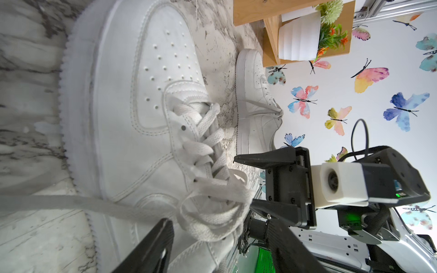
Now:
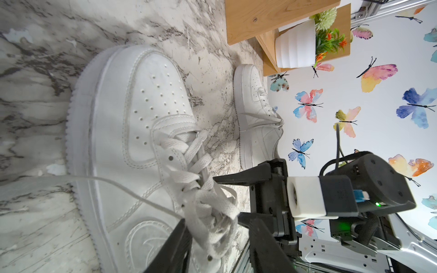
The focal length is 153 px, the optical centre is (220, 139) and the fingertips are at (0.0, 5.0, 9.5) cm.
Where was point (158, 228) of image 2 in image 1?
[168, 203]
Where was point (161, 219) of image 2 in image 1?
[171, 193]
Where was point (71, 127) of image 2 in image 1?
[67, 78]
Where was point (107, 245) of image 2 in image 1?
[107, 219]
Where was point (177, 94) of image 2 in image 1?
[191, 59]
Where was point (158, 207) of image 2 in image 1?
[168, 180]
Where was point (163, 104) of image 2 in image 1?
[177, 66]
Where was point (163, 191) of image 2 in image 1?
[174, 164]
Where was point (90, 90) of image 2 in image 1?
[92, 35]
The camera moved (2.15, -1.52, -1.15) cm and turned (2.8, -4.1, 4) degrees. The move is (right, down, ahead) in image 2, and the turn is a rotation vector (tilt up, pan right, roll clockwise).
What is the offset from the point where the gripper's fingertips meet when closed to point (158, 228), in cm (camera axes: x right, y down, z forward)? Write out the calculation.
In image 1: (168, 203)
Lens distortion: small
Without the rotation = (168, 203) rotated by (-2.8, 4.1, -4) degrees = (184, 214)
Shift in x = 184 - 158 = 26 px
Pixels from centre = 184 - 220 = -36 px
Depth = (focal length * move right - pixels from centre * move ahead) / shift = (153 * 2.15 - (-36) * (-1.15)) / 26 = (328.95 - 41.4) / 26 = 287.55 / 26 = 11.1 cm
Right of the camera ≈ -4.5 cm
Down from the camera ≈ 6.1 cm
From the fingertips = (right, down, depth) - fingertips = (-4.5, 6.1, 11.1) - (0.0, 5.0, 9.5) = (-4.5, 1.1, 1.6) cm
Between the fingers? maybe
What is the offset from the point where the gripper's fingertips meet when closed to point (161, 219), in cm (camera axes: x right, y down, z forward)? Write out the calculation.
In image 1: (171, 193)
Lens distortion: small
Without the rotation = (171, 193) rotated by (-2.8, 4.1, -4) degrees = (186, 203)
Shift in x = 186 - 161 = 25 px
Pixels from centre = 186 - 220 = -34 px
Depth = (focal length * move right - pixels from centre * move ahead) / shift = (153 * 2.15 - (-34) * (-1.15)) / 25 = (328.95 - 39.1) / 25 = 289.85 / 25 = 11.6 cm
Right of the camera ≈ -4.4 cm
Down from the camera ≈ 5.7 cm
From the fingertips = (right, down, depth) - fingertips = (-4.4, 5.7, 11.6) - (0.0, 5.0, 9.5) = (-4.4, 0.7, 2.1) cm
Between the fingers? no
